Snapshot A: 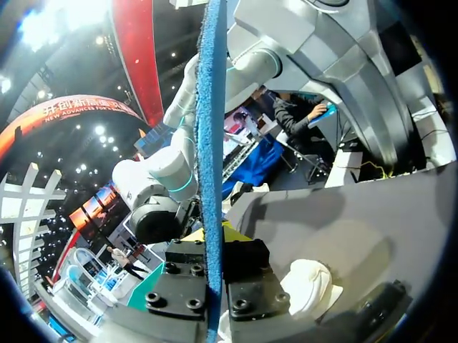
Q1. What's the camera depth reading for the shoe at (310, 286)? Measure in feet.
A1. 0.5 feet

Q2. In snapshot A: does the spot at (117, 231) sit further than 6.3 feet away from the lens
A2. yep

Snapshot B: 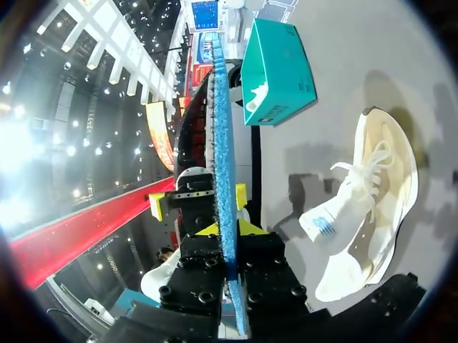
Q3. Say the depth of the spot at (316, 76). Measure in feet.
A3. 1.0 feet

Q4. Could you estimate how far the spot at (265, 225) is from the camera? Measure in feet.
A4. 2.8 feet

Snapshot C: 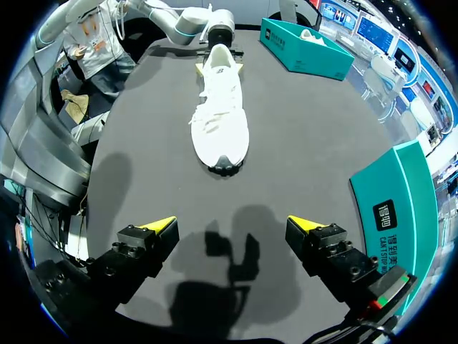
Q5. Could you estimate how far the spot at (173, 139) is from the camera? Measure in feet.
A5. 1.0 feet

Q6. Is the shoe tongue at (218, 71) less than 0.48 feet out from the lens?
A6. nope

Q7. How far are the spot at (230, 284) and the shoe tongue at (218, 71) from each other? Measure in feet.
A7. 1.3 feet

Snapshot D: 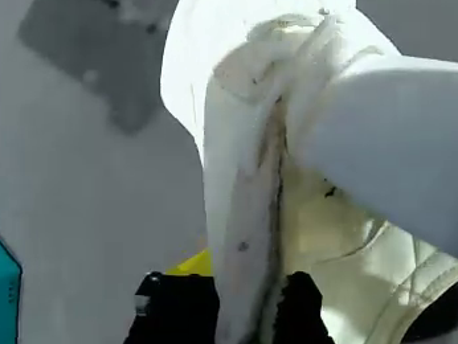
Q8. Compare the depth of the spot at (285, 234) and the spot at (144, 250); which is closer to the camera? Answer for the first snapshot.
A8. the spot at (285, 234)

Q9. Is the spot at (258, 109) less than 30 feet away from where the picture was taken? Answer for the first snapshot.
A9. yep

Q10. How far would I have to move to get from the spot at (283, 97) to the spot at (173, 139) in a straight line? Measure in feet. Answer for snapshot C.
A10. 1.0 feet

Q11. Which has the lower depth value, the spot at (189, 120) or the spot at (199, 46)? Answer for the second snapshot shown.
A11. the spot at (189, 120)

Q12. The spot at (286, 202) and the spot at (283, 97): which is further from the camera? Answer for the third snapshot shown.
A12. the spot at (283, 97)

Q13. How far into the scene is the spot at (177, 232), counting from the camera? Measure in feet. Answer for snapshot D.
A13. 0.8 feet

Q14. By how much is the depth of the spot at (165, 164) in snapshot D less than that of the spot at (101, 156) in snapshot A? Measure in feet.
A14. 12.9 feet

